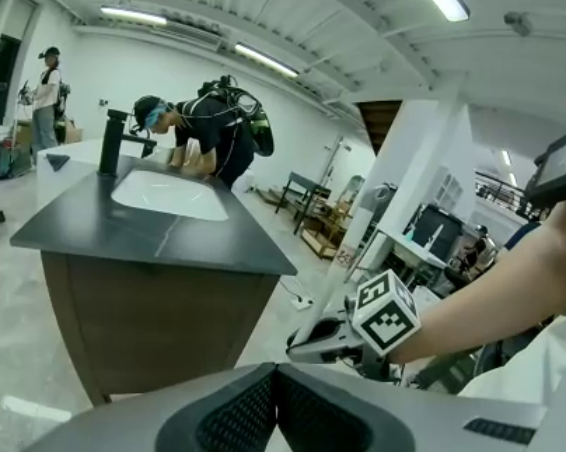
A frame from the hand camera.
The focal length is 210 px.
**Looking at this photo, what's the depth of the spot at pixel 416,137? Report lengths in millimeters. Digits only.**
2779

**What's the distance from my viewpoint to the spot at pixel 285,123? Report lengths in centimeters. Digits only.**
457.6

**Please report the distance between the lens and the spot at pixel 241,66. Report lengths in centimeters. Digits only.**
386.3

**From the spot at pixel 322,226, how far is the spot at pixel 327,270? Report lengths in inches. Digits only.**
41.4

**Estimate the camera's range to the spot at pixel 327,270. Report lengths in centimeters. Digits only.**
244.2

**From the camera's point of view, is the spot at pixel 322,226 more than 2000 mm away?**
yes

